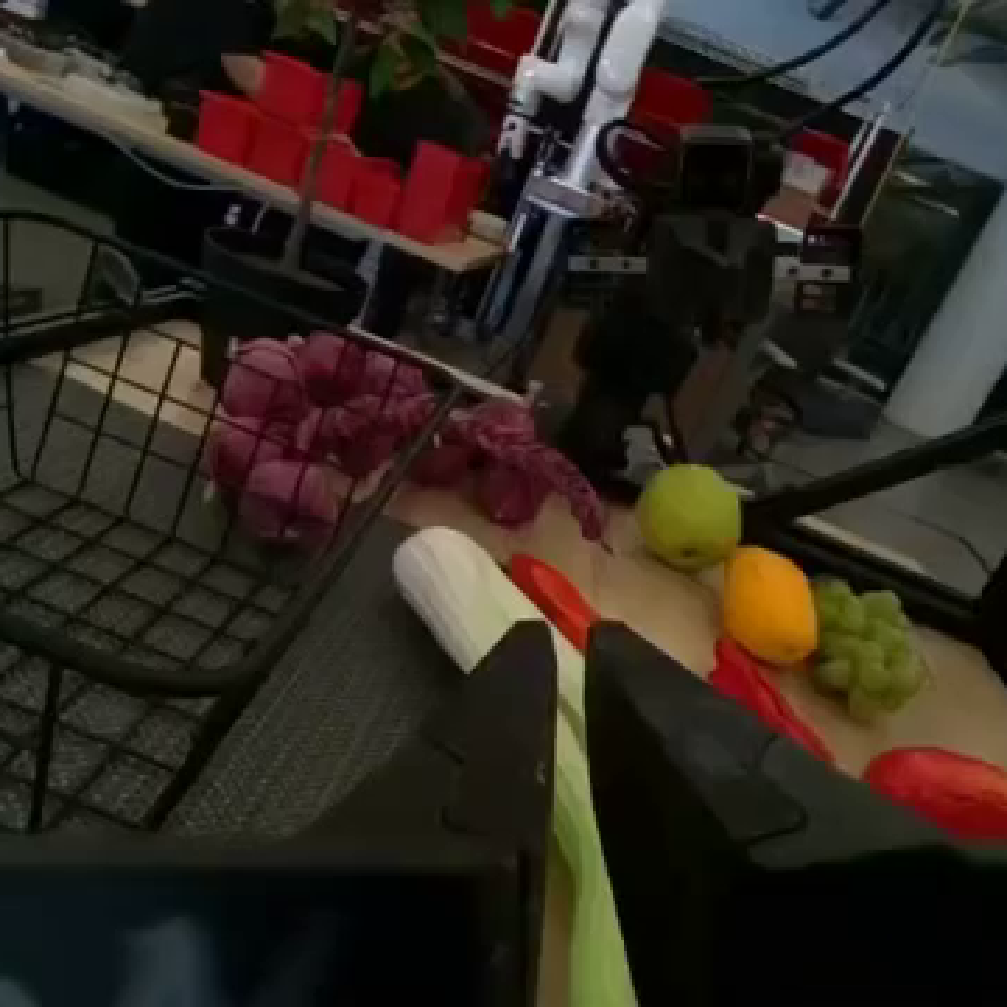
[INFO] the yellow fruit at (773, 619) grip opening (inches): 2
